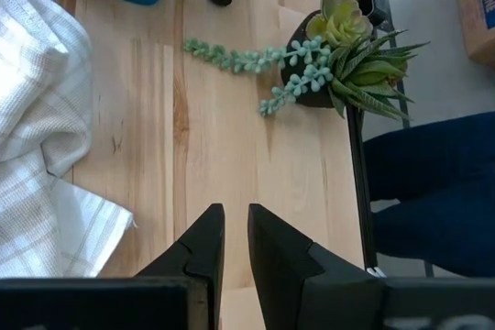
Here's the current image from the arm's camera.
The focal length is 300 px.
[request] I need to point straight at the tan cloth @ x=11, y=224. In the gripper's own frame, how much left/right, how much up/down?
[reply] left 14.5 centimetres; down 4.7 centimetres
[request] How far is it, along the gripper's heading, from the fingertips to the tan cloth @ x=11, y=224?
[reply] 7.4 centimetres
